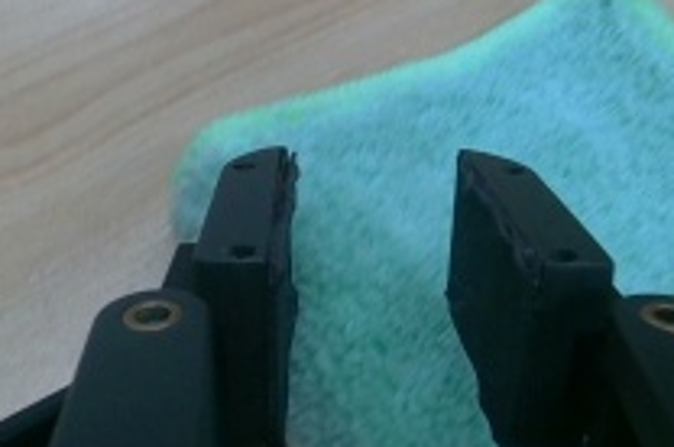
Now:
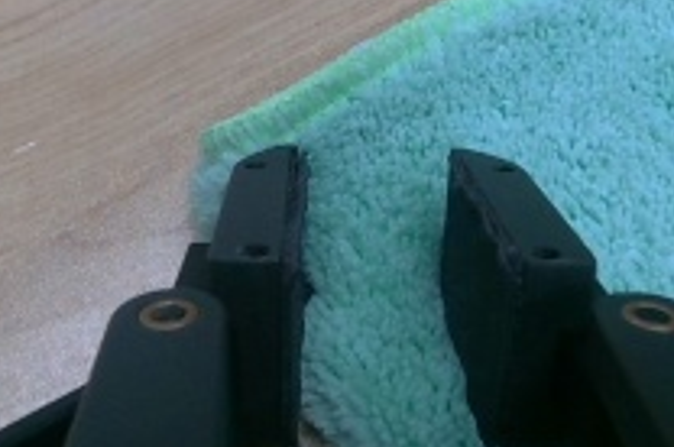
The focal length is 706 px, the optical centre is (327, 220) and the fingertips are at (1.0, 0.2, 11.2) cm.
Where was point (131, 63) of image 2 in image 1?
[131, 195]
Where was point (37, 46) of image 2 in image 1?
[52, 184]
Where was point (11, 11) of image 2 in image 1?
[32, 152]
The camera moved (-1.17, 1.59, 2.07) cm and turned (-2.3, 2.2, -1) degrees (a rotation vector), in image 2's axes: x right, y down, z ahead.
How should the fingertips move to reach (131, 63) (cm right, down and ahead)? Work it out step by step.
Same point in image 1: (131, 195)
Lens distortion: small
Corrected for the turn = (131, 195) rotated by (2.3, -2.2, 1) degrees = (102, 162)
Parallax in y = 162 - 63 = 99 px
Pixels from centre = 162 - 220 = -58 px
Depth = (focal length × move down - pixels from centre × move ahead) / parallax = (706 × 1.59 - (-58) × 2.07) / 99 = (1122.54 - (-120.06)) / 99 = 1242.6 / 99 = 12.6 cm
Right of the camera = (x - centre x) × depth / focal length = (131 - 327) × 12.6 / 706 = -3.5 cm
Down from the camera = (y - centre y) × depth / focal length = (63 - 220) × 12.6 / 706 = -2.8 cm
From the fingertips = (right, down, depth) - fingertips = (-3.5, -2.8, 12.6) - (1.0, 0.2, 11.2) = (-4.5, -3.0, 1.4) cm
Between the fingers? no
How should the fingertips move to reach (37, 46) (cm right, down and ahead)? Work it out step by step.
Same point in image 1: (52, 184)
Lens distortion: small
Corrected for the turn = (52, 184) rotated by (2.3, -2.2, 1) degrees = (20, 150)
Parallax in y = 150 - 46 = 104 px
Pixels from centre = 150 - 220 = -70 px
Depth = (focal length × move down - pixels from centre × move ahead) / parallax = (706 × 1.59 - (-70) × 2.07) / 104 = (1122.54 - (-144.9)) / 104 = 1267.44 / 104 = 12.2 cm
Right of the camera = (x - centre x) × depth / focal length = (37 - 327) × 12.2 / 706 = -5.0 cm
Down from the camera = (y - centre y) × depth / focal length = (46 - 220) × 12.2 / 706 = -3.0 cm
From the fingertips = (right, down, depth) - fingertips = (-5.0, -3.0, 12.2) - (1.0, 0.2, 11.2) = (-6.0, -3.2, 1.0) cm
Between the fingers? no
